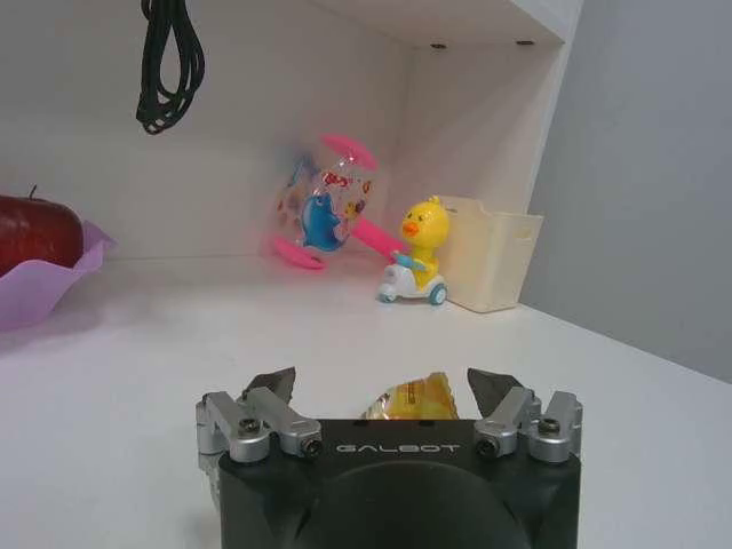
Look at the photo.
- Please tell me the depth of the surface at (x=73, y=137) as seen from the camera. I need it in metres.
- approximately 0.452 metres
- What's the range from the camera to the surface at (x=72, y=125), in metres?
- approximately 0.448 metres
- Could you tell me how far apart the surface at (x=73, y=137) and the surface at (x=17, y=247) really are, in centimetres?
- approximately 19.4 centimetres
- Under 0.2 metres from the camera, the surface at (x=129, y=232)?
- no
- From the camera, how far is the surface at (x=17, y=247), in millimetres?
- approximately 310 millimetres
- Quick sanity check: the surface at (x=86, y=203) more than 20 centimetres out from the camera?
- yes
